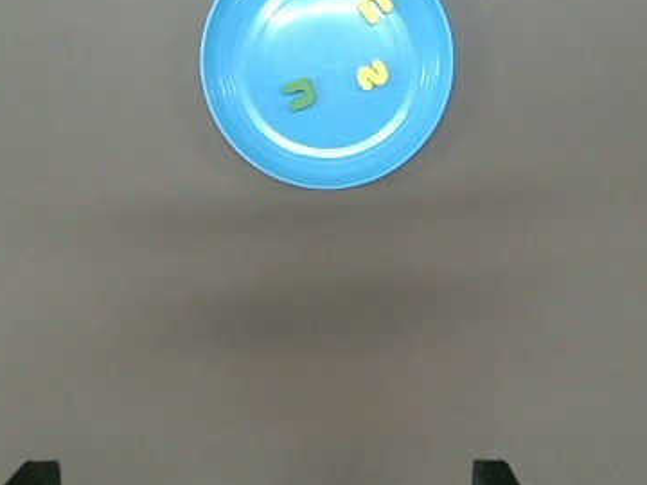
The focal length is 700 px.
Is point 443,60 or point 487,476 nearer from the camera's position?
point 487,476

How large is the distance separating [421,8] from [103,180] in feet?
0.976

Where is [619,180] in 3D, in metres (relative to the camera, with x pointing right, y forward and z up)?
(0.247, 0.582, 0.052)

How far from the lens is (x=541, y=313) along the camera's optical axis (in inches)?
24.11

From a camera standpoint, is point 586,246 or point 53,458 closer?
point 586,246

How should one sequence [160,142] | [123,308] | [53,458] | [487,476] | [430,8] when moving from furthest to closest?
[53,458] → [123,308] → [160,142] → [430,8] → [487,476]

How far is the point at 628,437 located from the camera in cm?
64.3

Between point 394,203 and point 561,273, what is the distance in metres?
0.157

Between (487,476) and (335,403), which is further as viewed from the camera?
(335,403)

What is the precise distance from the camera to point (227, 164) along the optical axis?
581 mm

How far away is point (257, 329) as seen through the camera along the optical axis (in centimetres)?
61.8

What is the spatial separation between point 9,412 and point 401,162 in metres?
0.424

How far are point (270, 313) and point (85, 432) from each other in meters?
0.209

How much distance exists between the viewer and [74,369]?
0.630 meters

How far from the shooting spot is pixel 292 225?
0.594 metres

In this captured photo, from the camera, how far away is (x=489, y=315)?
0.613 meters

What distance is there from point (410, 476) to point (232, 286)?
244 mm

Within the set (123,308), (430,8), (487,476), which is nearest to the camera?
(487,476)

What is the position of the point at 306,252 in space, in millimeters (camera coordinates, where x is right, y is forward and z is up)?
(-15, 600, -8)

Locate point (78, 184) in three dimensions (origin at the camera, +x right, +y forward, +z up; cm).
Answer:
(-20.8, 58.6, 5.0)

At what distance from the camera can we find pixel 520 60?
55.7 cm

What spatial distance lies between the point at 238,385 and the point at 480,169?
0.937 feet

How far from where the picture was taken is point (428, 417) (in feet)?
2.093
